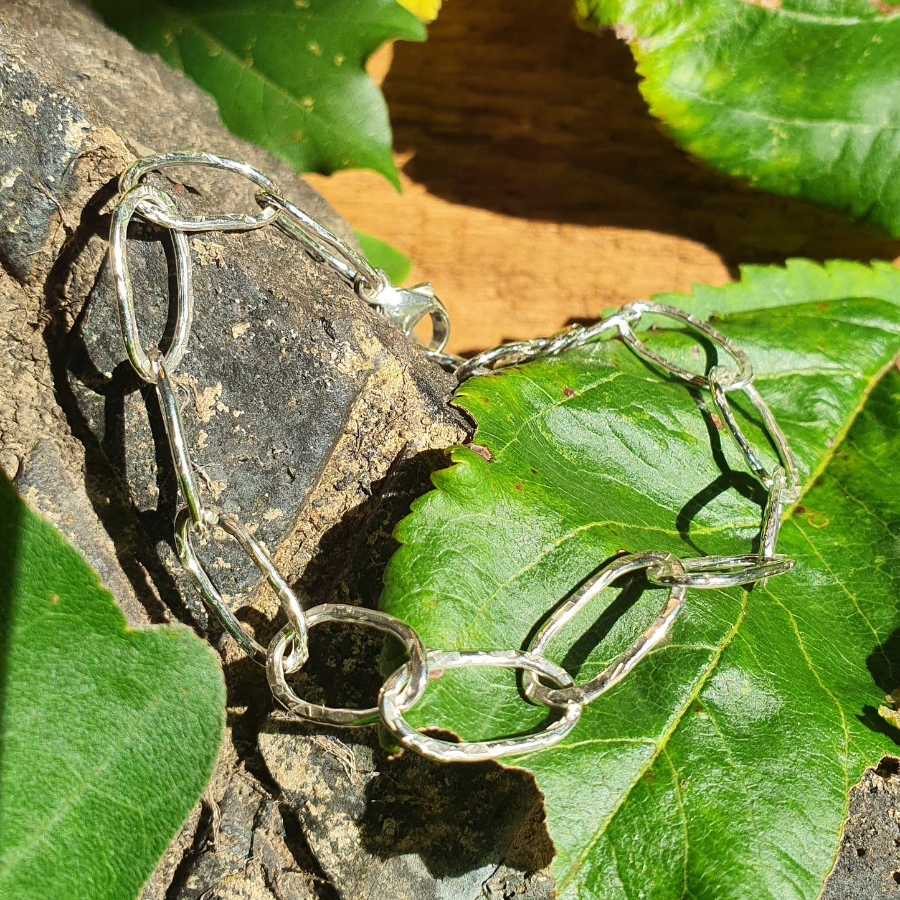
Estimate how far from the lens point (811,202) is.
0.188m.
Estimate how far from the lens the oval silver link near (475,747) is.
0.112m.
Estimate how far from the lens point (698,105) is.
0.176m.
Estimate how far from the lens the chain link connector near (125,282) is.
0.116m.
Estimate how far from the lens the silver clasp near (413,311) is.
0.141m.
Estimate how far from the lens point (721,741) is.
0.127m.
